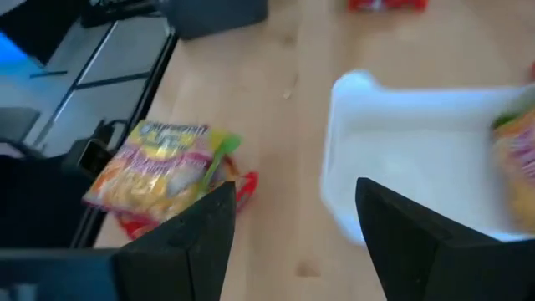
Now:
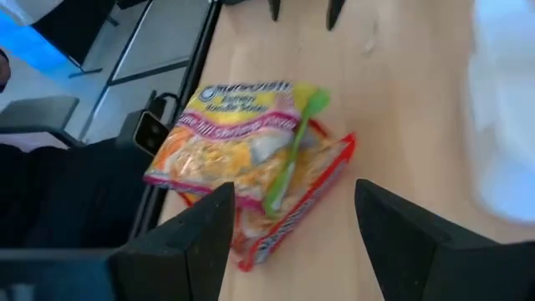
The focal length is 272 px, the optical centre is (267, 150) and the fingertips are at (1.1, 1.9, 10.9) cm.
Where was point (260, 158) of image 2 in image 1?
[173, 191]
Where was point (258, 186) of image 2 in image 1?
[168, 214]
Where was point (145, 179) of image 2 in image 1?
[82, 201]
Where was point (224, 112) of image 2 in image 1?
[155, 148]
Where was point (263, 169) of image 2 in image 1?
[173, 201]
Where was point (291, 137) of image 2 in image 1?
[201, 174]
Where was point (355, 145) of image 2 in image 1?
[256, 182]
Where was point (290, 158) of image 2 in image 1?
[199, 191]
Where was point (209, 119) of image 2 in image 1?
[142, 153]
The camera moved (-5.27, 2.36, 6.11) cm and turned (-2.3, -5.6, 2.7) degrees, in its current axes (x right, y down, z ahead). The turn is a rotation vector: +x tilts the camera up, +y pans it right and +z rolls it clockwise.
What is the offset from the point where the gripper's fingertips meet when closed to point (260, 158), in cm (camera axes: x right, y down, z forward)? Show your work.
Same point in image 1: (173, 191)
Lens distortion: small
Corrected for the turn = (173, 191) rotated by (2.3, 5.6, -2.7) degrees = (204, 183)
Disparity in x = 204 - 260 = -56 px
Pixels from centre = 204 - 267 = -63 px
Depth = (focal length * move right - pixels from centre * move ahead) / disparity = (272 * (-5.27) - (-63) * 6.11) / (-56) = (-1433.44 - (-384.93)) / (-56) = -1048.51 / (-56) = 18.7 cm
Right of the camera = (x - centre x) * depth / focal length = (260 - 267) * 18.7 / 272 = -0.5 cm
Down from the camera = (y - centre y) * depth / focal length = (158 - 150) * 18.7 / 272 = 0.5 cm
Offset = (right, down, depth) - fingertips = (-0.5, 0.5, 18.7) - (1.1, 1.9, 10.9) = (-1.6, -1.4, 7.8) cm
Between the fingers? no
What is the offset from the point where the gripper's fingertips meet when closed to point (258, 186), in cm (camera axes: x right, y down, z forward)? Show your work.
Same point in image 1: (168, 214)
Lens distortion: small
Corrected for the turn = (168, 214) rotated by (2.3, 5.6, -2.7) degrees = (201, 205)
Disparity in x = 201 - 258 = -57 px
Pixels from centre = 201 - 267 = -66 px
Depth = (focal length * move right - pixels from centre * move ahead) / disparity = (272 * (-5.27) - (-66) * 6.11) / (-57) = (-1433.44 - (-403.26)) / (-57) = -1030.18 / (-57) = 18.1 cm
Right of the camera = (x - centre x) * depth / focal length = (258 - 267) * 18.1 / 272 = -0.6 cm
Down from the camera = (y - centre y) * depth / focal length = (186 - 150) * 18.1 / 272 = 2.4 cm
Offset = (right, down, depth) - fingertips = (-0.6, 2.4, 18.1) - (1.1, 1.9, 10.9) = (-1.7, 0.5, 7.2) cm
Between the fingers? no
